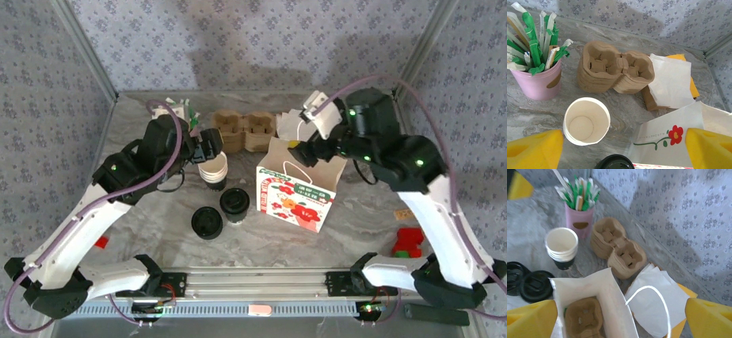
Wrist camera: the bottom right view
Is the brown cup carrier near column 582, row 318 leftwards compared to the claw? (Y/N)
Y
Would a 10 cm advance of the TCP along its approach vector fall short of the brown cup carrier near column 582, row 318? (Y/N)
Y
